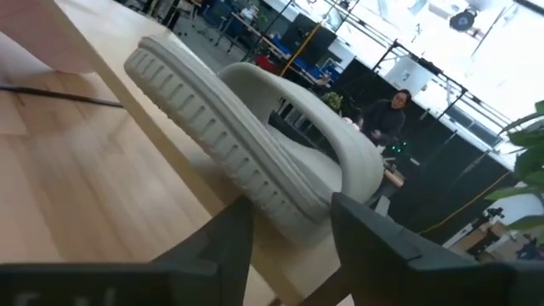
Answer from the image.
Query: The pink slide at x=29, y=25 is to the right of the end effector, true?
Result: Nope.
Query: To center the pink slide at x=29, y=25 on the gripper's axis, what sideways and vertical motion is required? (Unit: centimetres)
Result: 29.2 cm left and 8.4 cm up.
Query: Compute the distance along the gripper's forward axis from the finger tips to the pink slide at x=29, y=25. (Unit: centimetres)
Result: About 25.3 cm.
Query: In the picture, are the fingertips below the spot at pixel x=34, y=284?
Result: Nope.
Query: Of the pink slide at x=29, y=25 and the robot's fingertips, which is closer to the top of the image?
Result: The pink slide at x=29, y=25.
